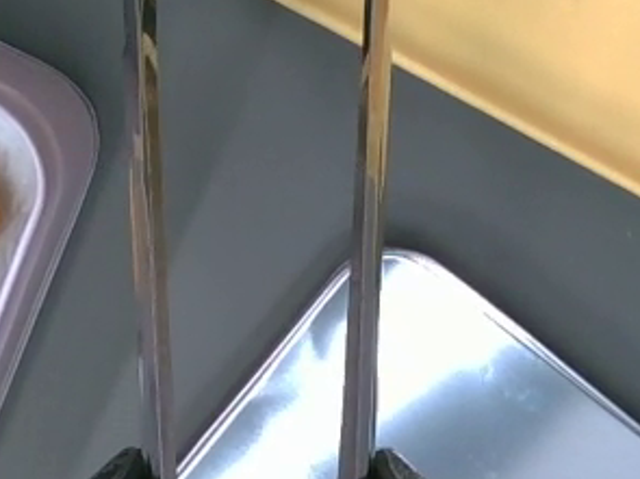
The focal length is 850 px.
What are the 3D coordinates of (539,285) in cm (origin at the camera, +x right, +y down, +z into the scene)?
(6.4, 1.4, 25.3)

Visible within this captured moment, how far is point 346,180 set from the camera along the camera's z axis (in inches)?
9.49

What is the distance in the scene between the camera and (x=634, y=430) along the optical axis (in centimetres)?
26.5

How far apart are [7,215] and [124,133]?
0.039m

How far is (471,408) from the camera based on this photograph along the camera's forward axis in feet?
0.861

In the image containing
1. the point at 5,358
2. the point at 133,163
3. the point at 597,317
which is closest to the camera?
the point at 5,358

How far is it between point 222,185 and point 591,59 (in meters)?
0.103

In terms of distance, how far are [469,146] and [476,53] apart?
0.081 ft

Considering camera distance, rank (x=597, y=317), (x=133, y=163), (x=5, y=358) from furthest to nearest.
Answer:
1. (x=597, y=317)
2. (x=133, y=163)
3. (x=5, y=358)

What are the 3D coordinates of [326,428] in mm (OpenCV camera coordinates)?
(2, 59, 261)

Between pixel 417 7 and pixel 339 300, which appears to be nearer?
pixel 417 7

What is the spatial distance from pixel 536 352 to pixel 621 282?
32 mm

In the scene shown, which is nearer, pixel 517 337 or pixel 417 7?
pixel 417 7

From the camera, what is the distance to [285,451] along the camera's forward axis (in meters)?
0.263

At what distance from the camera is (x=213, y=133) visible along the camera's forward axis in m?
0.236

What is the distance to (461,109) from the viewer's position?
23.8 centimetres

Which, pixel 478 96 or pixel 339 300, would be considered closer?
pixel 478 96

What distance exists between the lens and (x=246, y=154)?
23.8 cm

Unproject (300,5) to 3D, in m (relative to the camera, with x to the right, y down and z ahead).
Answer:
(-0.005, -0.057, 0.217)

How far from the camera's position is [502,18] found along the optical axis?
9.04 inches

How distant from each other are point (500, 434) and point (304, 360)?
67 millimetres

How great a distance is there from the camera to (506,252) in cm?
25.0

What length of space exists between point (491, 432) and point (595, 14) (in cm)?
12.4
